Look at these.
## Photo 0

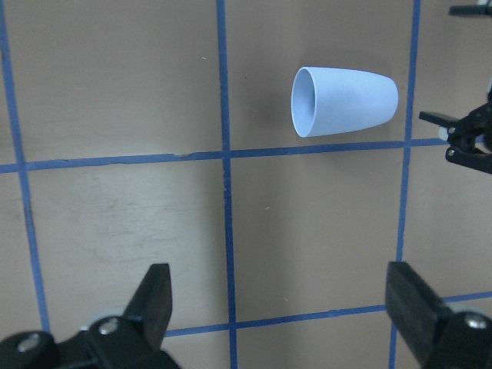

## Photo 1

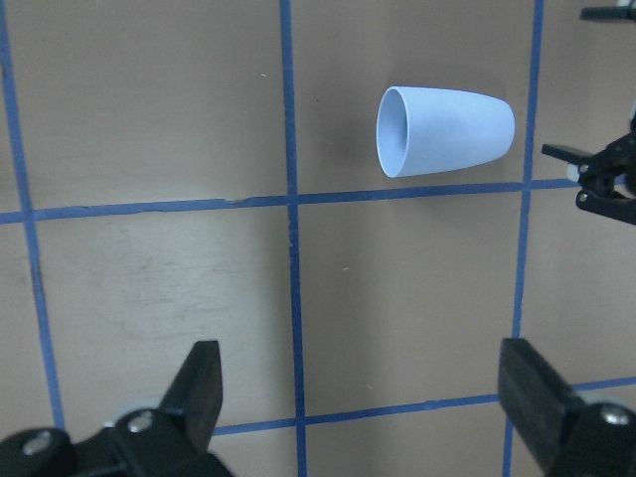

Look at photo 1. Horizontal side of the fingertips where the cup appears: right
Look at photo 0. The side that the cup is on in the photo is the right.
